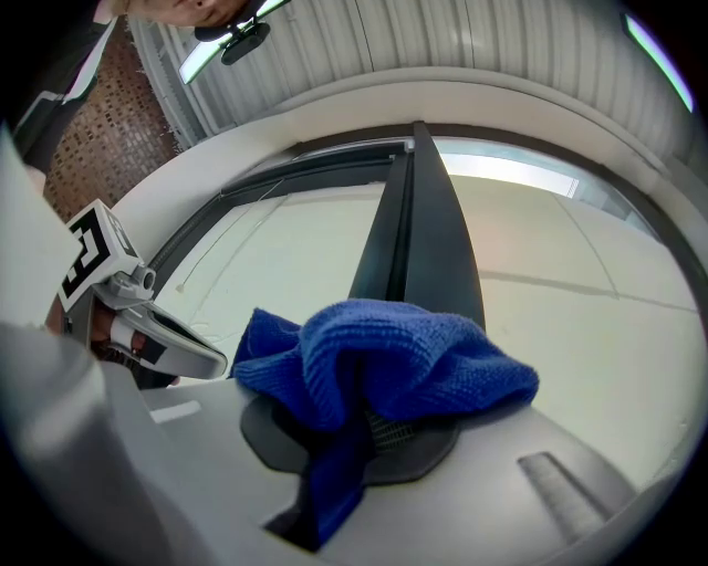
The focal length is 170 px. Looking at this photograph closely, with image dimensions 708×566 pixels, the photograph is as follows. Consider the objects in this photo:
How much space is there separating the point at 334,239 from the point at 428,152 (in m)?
0.310

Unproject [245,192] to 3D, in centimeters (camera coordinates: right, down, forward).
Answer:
(-44.3, -35.4, 57.3)

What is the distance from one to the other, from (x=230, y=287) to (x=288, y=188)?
0.405m

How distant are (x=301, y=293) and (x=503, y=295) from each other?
0.312 meters

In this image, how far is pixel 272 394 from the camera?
63mm

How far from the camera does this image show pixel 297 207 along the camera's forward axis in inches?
19.09

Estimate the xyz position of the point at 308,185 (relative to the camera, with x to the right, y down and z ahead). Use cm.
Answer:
(-15.1, -31.7, 51.2)

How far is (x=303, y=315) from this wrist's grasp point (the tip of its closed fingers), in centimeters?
15.5

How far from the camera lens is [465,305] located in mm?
108

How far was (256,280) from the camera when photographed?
12.57 inches

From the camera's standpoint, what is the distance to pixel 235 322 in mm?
266

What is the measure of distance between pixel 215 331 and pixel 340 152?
0.550 meters

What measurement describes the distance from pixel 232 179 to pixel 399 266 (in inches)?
42.58

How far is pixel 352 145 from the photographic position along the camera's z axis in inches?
41.88

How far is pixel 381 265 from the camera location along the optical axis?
0.517ft

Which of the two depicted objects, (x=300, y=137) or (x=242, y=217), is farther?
(x=300, y=137)

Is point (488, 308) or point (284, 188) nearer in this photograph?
point (488, 308)

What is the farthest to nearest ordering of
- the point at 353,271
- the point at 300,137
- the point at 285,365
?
the point at 300,137, the point at 353,271, the point at 285,365

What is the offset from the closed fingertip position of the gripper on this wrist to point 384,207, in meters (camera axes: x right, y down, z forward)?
(0.051, -0.154, 0.116)

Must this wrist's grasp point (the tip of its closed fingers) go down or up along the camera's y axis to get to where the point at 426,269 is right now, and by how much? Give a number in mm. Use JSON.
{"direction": "up", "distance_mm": 61}

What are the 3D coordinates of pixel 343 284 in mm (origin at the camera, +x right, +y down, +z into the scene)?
(-15, 9, 266)

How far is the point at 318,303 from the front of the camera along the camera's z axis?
0.254 meters

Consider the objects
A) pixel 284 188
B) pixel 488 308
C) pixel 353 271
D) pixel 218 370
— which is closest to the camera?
pixel 218 370

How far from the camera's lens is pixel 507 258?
0.222 metres

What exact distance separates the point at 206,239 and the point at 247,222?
241 mm

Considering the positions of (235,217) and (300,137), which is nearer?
(235,217)

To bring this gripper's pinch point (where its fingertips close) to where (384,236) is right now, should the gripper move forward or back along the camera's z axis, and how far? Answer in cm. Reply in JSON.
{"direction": "forward", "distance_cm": 7.7}
